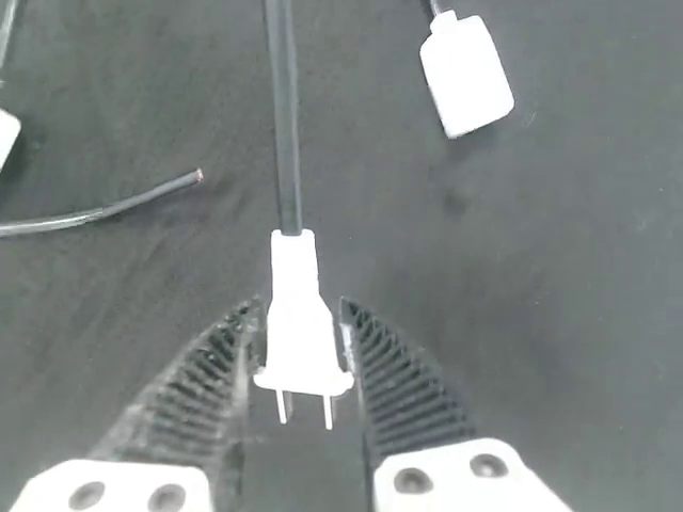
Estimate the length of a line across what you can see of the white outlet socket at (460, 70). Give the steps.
Actual span ≈ 3.8 cm
Opposite edges: (428, 82), (499, 57)
Apparent span = √((499 - 428)² + (82 - 57)²) = 75 px
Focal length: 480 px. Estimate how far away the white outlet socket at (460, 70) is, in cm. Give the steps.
Depth = focal length · actual span / apparent span = 480 · 3.8 / 75 = 24.3 cm
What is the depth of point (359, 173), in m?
0.246
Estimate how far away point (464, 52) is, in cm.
24.2
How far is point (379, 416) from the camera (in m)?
0.091
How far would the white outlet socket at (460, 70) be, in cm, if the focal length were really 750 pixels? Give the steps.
Depth = focal length · actual span / apparent span = 750 · 3.8 / 75 = 38.0 cm
